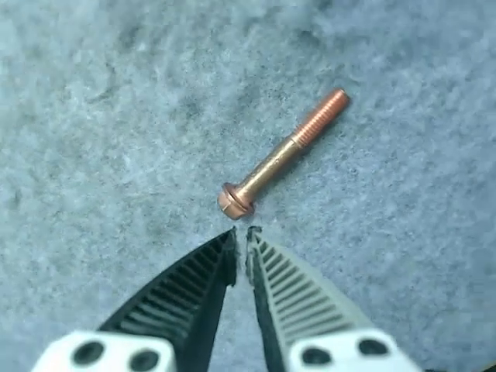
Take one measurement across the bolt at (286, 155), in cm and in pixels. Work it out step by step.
Real span: about 7.3 cm
Opposite edges: (222, 211), (347, 103)
Span in the image = sqrt((347 - 222)^2 + (211 - 103)^2) = 165 px
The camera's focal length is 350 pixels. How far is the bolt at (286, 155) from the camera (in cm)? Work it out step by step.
Depth = focal length * real span / span in the image = 350 * 7.3 / 165 = 15.5 cm
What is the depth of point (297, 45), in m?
0.15
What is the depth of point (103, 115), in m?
0.17
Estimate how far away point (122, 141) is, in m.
0.17
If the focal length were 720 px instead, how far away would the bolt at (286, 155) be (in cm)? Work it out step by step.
Depth = focal length * real span / span in the image = 720 * 7.3 / 165 = 31.9 cm
